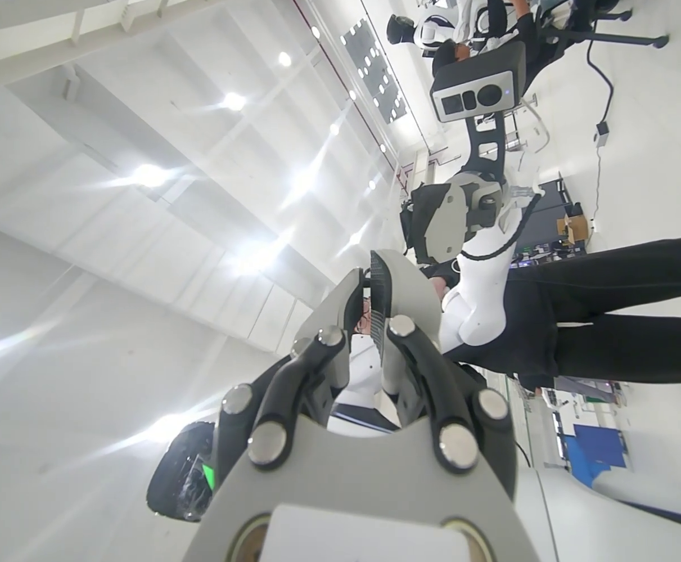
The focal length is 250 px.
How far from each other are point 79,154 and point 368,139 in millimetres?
5647

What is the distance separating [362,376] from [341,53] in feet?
25.982

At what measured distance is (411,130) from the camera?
22.023 feet

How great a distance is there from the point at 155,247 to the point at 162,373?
5.806 ft

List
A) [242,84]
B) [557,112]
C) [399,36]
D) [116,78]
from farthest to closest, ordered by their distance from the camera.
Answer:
1. [242,84]
2. [116,78]
3. [557,112]
4. [399,36]

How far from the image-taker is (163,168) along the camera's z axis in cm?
401.4

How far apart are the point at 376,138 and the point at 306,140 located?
2.525 metres

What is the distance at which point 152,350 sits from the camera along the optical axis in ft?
12.388

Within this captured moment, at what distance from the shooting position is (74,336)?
335.7 cm

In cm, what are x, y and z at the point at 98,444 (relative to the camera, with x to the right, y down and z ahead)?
(-280.7, 189.6, 338.9)

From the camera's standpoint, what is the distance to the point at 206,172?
161.56 inches

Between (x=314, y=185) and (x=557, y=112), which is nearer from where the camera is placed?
(x=557, y=112)

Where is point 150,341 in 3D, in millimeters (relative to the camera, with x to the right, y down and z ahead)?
(-2550, 798, 3780)

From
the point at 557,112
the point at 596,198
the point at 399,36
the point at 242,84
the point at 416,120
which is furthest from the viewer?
the point at 416,120

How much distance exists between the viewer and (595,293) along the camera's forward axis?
600 millimetres

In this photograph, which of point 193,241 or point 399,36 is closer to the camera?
point 399,36

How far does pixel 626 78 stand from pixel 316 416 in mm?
2936

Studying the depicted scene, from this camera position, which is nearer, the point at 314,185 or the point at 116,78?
the point at 116,78

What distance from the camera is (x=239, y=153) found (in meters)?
4.425

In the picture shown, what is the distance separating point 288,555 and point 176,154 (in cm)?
502.1

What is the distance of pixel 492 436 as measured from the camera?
6.1 centimetres

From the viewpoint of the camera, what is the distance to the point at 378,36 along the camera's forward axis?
214.33 inches

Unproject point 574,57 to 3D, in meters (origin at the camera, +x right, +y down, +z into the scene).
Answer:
(2.396, -2.288, 2.189)
